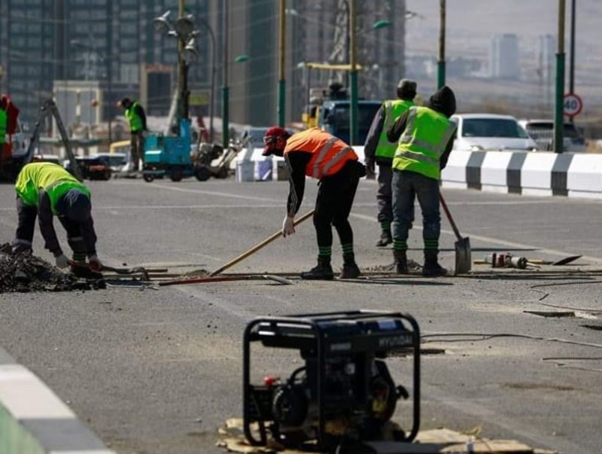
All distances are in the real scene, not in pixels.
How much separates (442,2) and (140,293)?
33279 millimetres

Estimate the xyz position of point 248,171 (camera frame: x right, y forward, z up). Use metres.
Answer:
(-1.30, 44.62, 1.38)

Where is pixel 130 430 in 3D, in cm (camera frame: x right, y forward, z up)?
(-79, 833, -94)

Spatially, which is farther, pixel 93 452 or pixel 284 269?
pixel 284 269

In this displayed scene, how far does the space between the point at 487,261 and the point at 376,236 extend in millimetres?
4149

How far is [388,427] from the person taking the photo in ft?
25.6

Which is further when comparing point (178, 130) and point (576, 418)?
point (178, 130)

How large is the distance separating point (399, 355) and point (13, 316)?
11.3ft

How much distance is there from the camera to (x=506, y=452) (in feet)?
24.4

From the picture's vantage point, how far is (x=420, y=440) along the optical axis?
25.7ft

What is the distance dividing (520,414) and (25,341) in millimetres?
3957

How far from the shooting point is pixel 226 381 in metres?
9.88

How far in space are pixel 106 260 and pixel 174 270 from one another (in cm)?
156

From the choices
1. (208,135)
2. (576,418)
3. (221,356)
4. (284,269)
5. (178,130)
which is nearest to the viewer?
(576,418)

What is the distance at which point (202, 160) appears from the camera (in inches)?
1821

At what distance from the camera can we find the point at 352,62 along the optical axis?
4672cm

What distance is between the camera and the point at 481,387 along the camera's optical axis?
9.77m

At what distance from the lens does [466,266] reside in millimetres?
16859

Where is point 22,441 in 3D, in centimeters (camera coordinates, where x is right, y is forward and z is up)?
(-109, 705, -84)

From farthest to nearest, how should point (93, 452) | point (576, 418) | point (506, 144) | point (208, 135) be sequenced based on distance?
point (208, 135)
point (506, 144)
point (576, 418)
point (93, 452)

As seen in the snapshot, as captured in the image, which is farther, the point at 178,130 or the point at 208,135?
the point at 208,135

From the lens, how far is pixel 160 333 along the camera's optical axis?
12.0 meters

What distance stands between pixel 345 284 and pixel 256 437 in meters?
7.82
